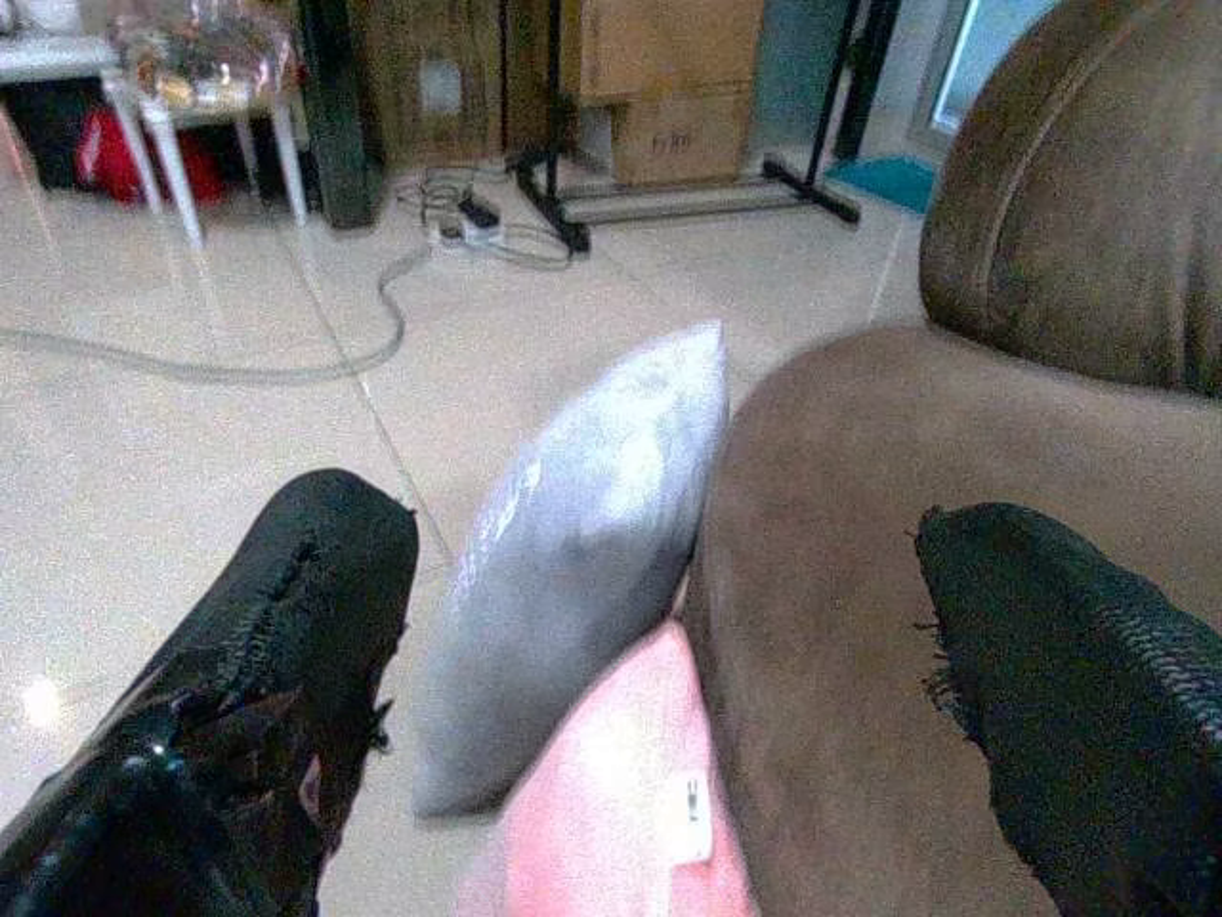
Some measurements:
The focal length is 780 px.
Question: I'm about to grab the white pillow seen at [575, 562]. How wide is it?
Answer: 13.4 centimetres.

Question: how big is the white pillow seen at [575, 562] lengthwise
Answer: 42.8 centimetres.

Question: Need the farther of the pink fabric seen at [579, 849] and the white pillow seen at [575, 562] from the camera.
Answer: The white pillow.

